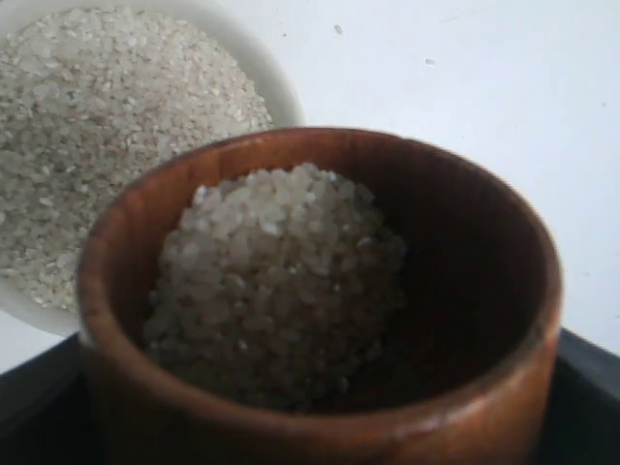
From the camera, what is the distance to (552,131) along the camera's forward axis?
0.272 metres

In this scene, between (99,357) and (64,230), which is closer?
(99,357)

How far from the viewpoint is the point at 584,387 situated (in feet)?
0.241

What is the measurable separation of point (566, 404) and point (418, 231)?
0.147 feet

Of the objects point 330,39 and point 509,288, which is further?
point 330,39

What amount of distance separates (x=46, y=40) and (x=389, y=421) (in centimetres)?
16.3

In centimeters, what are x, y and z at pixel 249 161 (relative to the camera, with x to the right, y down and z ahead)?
(-1.4, -1.2, 10.8)

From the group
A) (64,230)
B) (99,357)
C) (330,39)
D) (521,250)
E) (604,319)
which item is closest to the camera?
(99,357)

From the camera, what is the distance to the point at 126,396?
63 mm

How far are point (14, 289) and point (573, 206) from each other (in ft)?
0.933

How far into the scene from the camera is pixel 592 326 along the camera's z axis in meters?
0.309

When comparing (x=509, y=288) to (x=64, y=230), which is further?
(x=64, y=230)

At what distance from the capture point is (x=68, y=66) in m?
0.163

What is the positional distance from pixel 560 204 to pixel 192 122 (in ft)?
0.715

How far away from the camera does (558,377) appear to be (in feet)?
0.256

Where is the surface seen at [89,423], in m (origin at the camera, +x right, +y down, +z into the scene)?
(-0.037, 0.035, 0.081)

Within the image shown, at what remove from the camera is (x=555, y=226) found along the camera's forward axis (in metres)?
0.283

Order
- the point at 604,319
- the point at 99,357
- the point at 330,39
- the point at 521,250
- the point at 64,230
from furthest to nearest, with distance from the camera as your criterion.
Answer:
the point at 604,319 > the point at 330,39 > the point at 64,230 > the point at 521,250 > the point at 99,357

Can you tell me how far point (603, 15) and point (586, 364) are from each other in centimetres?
27.4

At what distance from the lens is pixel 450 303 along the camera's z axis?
0.352 feet

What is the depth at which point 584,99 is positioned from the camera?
0.907 ft

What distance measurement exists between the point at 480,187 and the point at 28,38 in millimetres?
149

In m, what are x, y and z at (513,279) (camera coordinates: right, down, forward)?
(0.038, 0.013, 0.090)
